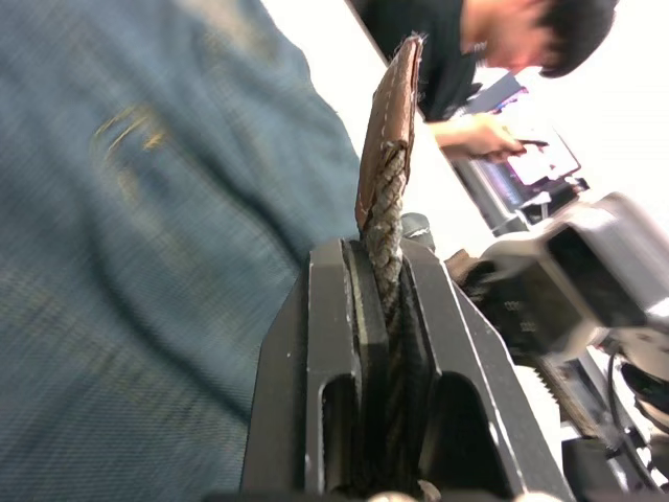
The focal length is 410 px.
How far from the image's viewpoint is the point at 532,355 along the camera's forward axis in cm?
17.5

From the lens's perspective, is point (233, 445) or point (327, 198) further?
point (327, 198)

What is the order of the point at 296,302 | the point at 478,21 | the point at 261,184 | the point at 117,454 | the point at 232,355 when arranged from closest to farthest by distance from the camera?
the point at 296,302 < the point at 117,454 < the point at 232,355 < the point at 261,184 < the point at 478,21

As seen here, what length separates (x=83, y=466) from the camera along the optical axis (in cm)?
10.1

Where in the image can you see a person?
(491, 63)

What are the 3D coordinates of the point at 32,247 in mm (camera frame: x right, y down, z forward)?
(-85, 0, 116)

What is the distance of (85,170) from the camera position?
13.7cm

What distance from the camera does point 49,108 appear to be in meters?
0.137

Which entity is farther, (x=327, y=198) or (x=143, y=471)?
(x=327, y=198)

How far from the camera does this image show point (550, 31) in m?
0.815

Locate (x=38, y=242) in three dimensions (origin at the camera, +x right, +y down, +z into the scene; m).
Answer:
(-0.085, -0.002, 0.117)

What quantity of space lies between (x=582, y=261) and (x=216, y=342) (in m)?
0.133

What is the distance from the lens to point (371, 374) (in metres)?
0.062

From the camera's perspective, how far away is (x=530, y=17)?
0.806m

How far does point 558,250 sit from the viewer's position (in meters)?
0.156

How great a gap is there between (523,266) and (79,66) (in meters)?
0.193

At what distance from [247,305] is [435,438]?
114 millimetres

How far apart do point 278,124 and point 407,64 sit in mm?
176
